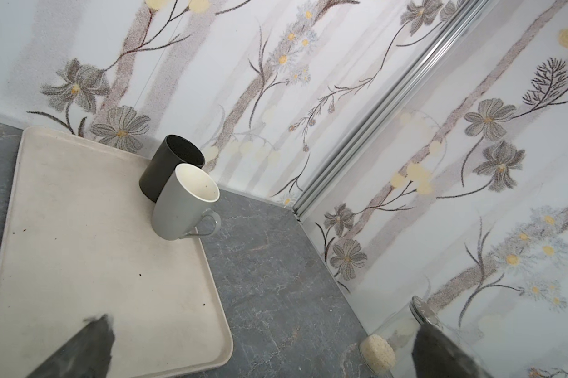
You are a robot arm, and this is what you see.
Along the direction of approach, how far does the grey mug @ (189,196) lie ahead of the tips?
In the gripper's forward direction, the gap from the tips to the grey mug @ (189,196) measures 318 mm.
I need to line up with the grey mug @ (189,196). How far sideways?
Centering the tool tip on the grey mug @ (189,196) calls for a sideways translation of 101 mm to the left.
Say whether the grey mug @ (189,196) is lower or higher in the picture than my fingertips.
The grey mug @ (189,196) is higher in the picture.
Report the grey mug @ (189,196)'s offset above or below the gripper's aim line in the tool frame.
The TCP, moving up or down in the gripper frame to center on the grey mug @ (189,196), needs to go 154 mm down.
